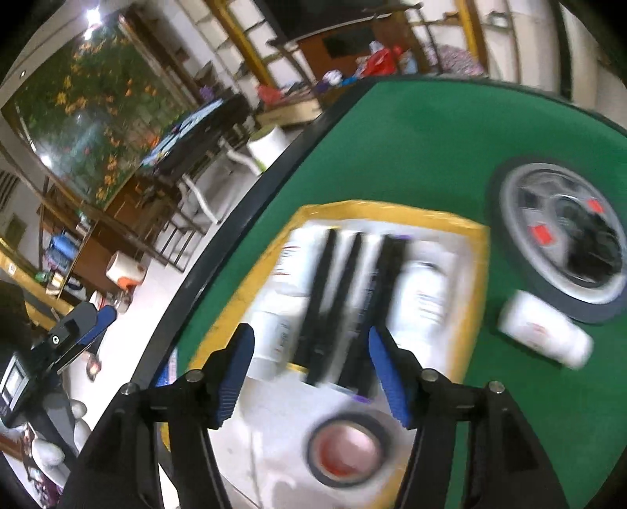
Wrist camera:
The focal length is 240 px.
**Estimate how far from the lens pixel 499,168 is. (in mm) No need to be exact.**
215 mm

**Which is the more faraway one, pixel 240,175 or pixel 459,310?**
Pixel 240,175

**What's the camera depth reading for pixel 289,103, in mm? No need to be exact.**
1975 mm

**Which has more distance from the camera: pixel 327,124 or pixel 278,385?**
Pixel 327,124

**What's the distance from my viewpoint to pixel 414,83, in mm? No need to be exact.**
422 mm

